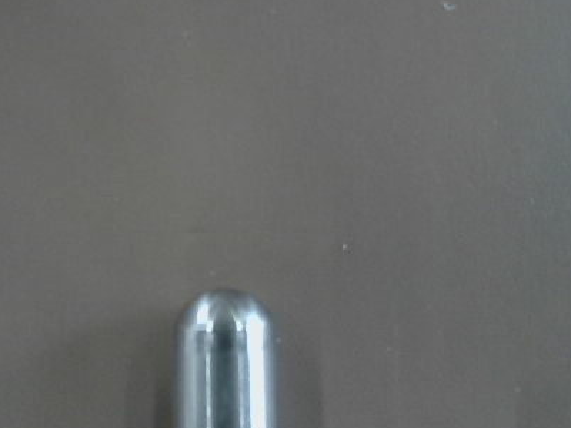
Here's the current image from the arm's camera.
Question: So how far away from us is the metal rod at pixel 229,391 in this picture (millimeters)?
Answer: About 154 mm.

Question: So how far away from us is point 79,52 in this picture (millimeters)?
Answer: About 168 mm.

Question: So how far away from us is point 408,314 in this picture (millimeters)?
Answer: About 171 mm.

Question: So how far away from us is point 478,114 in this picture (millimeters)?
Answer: About 173 mm.

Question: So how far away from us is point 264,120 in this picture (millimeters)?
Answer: About 170 mm.

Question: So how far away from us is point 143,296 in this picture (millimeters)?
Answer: About 168 mm.

